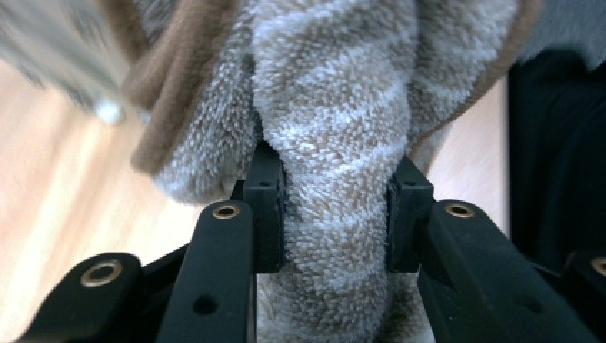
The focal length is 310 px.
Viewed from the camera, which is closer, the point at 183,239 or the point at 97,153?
the point at 183,239

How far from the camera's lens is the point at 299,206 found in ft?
0.278

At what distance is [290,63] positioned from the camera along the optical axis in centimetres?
8.0

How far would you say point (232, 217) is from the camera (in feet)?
0.241

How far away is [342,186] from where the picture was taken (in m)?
0.082

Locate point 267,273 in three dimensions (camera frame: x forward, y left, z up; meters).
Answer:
(0.084, 0.010, -0.028)

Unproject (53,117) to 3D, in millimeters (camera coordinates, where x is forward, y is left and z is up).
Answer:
(207, 168, 36)

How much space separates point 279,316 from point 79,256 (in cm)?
13.3

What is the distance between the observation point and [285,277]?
3.39 inches

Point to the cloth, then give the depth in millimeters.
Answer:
[336, 143], 82 millimeters

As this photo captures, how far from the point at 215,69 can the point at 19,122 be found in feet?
0.692

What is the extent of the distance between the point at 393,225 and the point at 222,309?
5.1cm

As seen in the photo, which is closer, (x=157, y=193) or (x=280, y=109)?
(x=280, y=109)

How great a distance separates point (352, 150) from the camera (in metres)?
0.082

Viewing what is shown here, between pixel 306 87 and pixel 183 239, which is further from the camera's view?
pixel 183 239

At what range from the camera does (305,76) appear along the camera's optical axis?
0.267ft

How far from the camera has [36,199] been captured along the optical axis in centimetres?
18.1

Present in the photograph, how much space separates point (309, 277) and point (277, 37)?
0.063m
